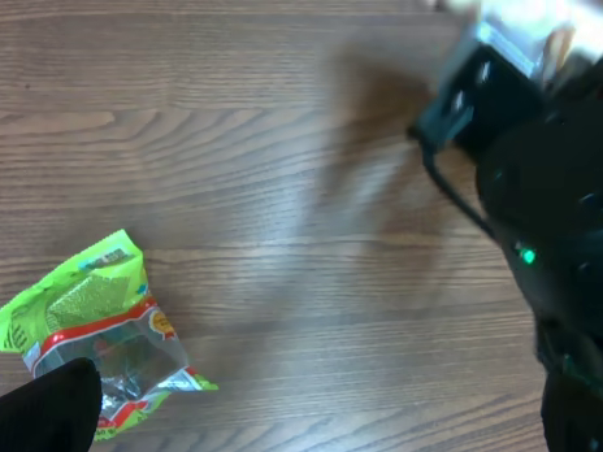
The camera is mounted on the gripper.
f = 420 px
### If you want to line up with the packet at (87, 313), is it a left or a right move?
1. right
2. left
2

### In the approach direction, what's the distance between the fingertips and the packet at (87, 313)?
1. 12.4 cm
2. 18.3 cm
2

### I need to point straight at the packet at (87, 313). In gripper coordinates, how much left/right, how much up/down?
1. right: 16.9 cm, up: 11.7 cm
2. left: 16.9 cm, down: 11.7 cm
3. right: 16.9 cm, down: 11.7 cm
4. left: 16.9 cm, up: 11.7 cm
2

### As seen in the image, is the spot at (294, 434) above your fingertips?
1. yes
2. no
2

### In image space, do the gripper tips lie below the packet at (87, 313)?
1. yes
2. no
1

